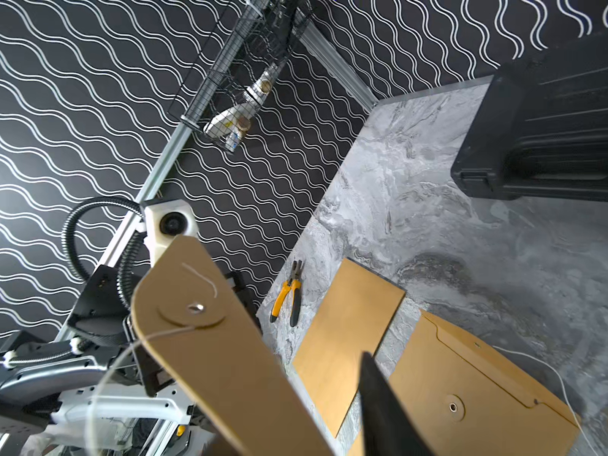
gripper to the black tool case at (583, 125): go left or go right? Right, I think.
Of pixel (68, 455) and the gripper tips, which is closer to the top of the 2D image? The gripper tips are nearer the top of the 2D image than pixel (68, 455).
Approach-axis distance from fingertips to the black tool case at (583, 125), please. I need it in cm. Around 22.0 cm forward.
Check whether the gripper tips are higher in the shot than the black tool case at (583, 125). No.
